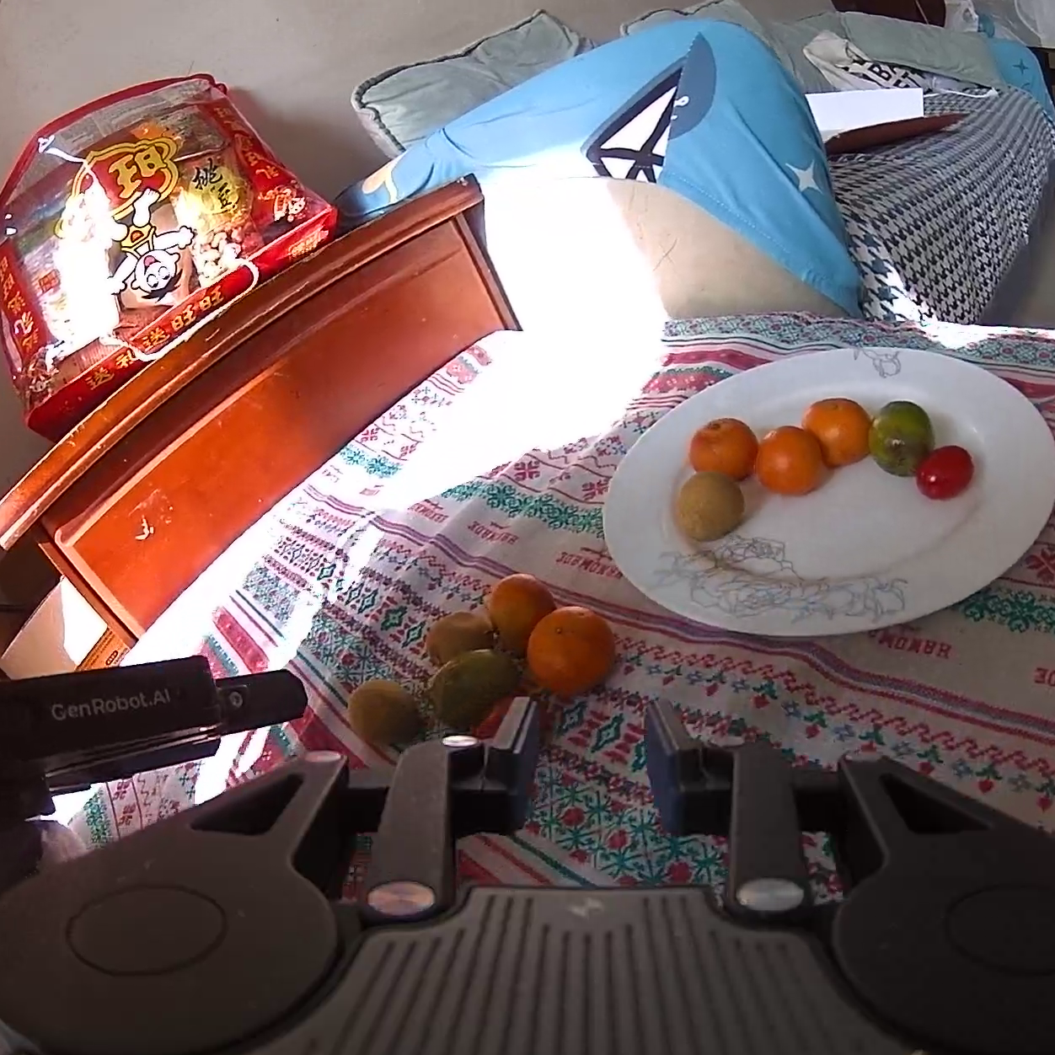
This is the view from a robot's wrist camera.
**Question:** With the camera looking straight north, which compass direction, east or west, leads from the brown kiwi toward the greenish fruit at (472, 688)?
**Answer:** West

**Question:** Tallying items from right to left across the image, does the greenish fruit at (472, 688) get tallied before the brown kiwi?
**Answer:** No

